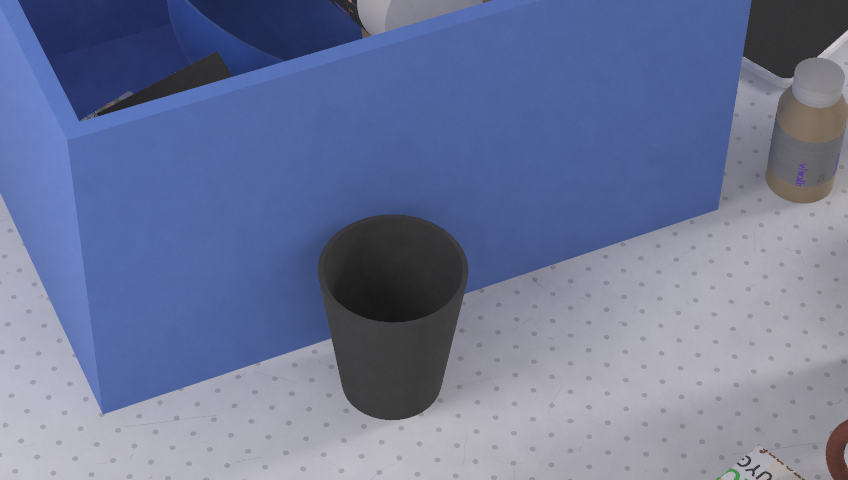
1. Report the depth value at the cup at (392, 288). Tell me briefly.
Approximately 1.36 m.
2. distance from the bottle at (808, 133) to the spot at (536, 82)? Answer in a sentence.
My estimate is 0.21 m.
3. the depth at the bottle at (808, 133)? Answer in a sentence.
It's roughly 1.42 m from the lens.
4. From the camera, how far is the spot at (536, 82)? Answer in a sentence.
It's roughly 1.31 m from the lens.
5. I want to know how far the spot at (302, 420) is from the cup at (392, 288). Answer in a sentence.
It comes to 0.09 m.
6. please estimate depth for the spot at (496, 101)
Answer in a sentence.
It's 1.30 m away.
7. Depth estimate for the spot at (302, 420), please. Tell me briefly.
Depth: 1.35 m.
8. what depth is the spot at (298, 289) at
Tell me briefly.
Approximately 1.34 m.
